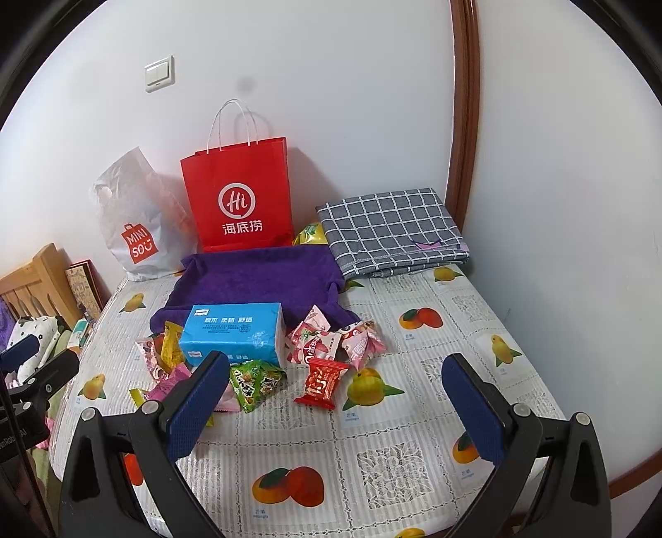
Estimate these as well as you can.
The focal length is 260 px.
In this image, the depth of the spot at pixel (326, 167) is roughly 0.611 m.
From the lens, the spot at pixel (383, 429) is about 0.279 m away.
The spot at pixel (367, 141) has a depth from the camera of 0.583 m.
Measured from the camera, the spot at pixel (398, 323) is 0.428 m away.
